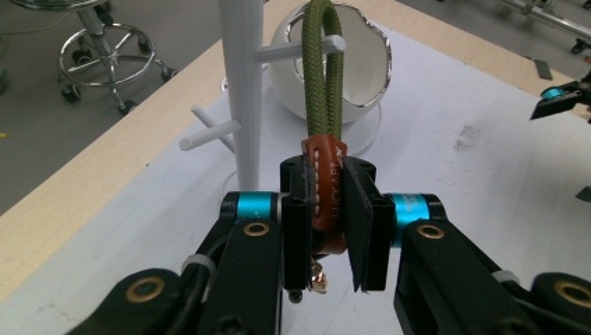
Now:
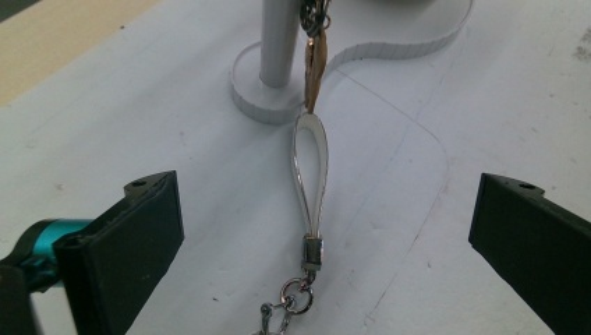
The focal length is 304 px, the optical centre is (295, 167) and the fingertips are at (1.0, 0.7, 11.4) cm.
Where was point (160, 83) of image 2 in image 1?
[175, 203]
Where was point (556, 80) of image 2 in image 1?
[442, 168]
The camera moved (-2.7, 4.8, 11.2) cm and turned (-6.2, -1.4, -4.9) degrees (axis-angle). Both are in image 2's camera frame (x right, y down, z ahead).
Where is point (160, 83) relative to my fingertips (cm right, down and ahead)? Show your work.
In image 1: (175, 203)
Lens distortion: small
Without the rotation = (175, 203) rotated by (6.2, 1.4, 4.9) degrees = (183, 160)
Parallax in y = 160 − 83 = 77 px
Pixels from centre = 160 − 167 = -7 px
Depth = (focal length × move down − pixels from centre × move ahead) ÷ parallax = (304 × 4.8 − (-7) × 11.2) ÷ 77 = (1459.2 − (-78.4)) ÷ 77 = 1537.6 ÷ 77 = 20.0 cm
Right of the camera = (x − centre x) × depth ÷ focal length = (160 − 295) × 20.0 ÷ 304 = -8.9 cm
Down from the camera = (y − centre y) × depth ÷ focal length = (83 − 167) × 20.0 ÷ 304 = -5.5 cm
Offset = (right, down, depth) − fingertips = (-8.9, -5.5, 20.0) − (1.0, 0.7, 11.4) = (-9.9, -6.2, 8.6) cm
Between the fingers? no
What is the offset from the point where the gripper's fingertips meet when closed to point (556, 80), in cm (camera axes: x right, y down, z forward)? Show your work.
In image 1: (442, 168)
Lens distortion: small
Without the rotation = (442, 168) rotated by (6.2, 1.4, 4.9) degrees = (453, 148)
Parallax in x = 453 − 556 = -103 px
Pixels from centre = 453 − 295 = 158 px
Depth = (focal length × move right − pixels from centre × move ahead) ÷ parallax = (304 × (-2.7) − 158 × 11.2) ÷ (-103) = (-820.8 − 1769.6) ÷ (-103) = -2590.4 ÷ (-103) = 25.1 cm
Right of the camera ≈ 21.8 cm
Down from the camera ≈ -7.3 cm
Offset = (right, down, depth) − fingertips = (21.8, -7.3, 25.1) − (1.0, 0.7, 11.4) = (20.8, -8.0, 13.7) cm
Between the fingers? no
